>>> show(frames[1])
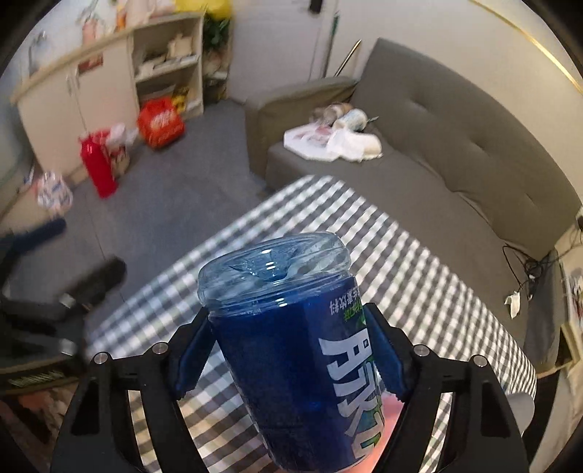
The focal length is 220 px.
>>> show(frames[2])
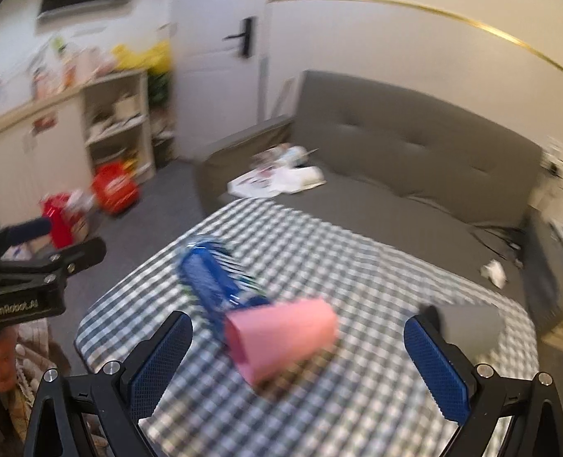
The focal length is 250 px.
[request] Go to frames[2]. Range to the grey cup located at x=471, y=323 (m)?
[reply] 0.188 m
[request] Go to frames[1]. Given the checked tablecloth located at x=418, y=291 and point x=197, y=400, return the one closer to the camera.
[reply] Point x=197, y=400
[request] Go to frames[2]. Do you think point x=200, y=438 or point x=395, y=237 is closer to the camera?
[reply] Point x=200, y=438
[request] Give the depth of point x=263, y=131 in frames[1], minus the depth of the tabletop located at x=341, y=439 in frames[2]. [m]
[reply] 0.501 m
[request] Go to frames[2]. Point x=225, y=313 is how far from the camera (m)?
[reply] 0.209 m
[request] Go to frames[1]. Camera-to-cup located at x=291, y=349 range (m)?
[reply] 0.073 m
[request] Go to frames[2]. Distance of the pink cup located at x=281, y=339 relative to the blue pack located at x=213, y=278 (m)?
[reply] 0.085 m
